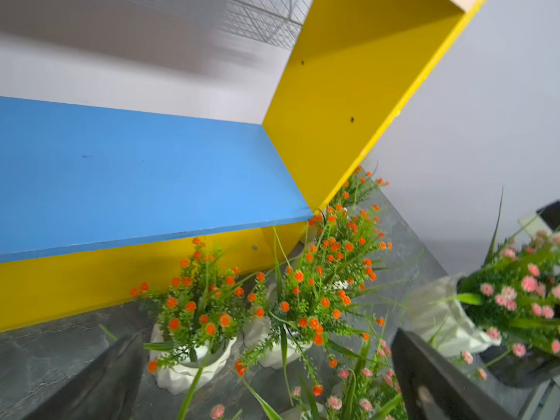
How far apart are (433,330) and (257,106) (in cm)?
57.3

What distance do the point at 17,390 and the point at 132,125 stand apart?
0.294 metres

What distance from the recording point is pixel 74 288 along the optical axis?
308 mm

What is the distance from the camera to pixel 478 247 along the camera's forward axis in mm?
699

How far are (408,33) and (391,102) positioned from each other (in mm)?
59

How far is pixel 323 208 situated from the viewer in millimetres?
376

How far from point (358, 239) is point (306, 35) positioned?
279mm

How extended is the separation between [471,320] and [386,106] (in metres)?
0.258

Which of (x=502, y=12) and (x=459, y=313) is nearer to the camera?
(x=459, y=313)

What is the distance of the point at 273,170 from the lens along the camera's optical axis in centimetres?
40.3

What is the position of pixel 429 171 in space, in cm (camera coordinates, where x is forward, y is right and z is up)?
(77.4, 42.5, 10.4)

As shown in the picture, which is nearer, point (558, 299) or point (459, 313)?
point (558, 299)

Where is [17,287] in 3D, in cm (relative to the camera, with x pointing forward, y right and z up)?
(28.2, -30.7, -8.4)

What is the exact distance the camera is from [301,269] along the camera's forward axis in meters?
0.291

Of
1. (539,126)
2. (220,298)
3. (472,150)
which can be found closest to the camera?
(220,298)

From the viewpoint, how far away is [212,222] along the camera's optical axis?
29.5cm

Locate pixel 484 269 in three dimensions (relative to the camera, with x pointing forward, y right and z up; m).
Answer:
(0.329, 0.241, -0.066)

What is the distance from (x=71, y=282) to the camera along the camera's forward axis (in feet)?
1.014

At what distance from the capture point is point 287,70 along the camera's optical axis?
1.323ft

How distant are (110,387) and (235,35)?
58.1 cm

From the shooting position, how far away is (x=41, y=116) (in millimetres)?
276

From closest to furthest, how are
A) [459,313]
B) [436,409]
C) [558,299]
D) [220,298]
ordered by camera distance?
1. [436,409]
2. [220,298]
3. [558,299]
4. [459,313]

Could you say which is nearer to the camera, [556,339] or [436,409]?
[436,409]
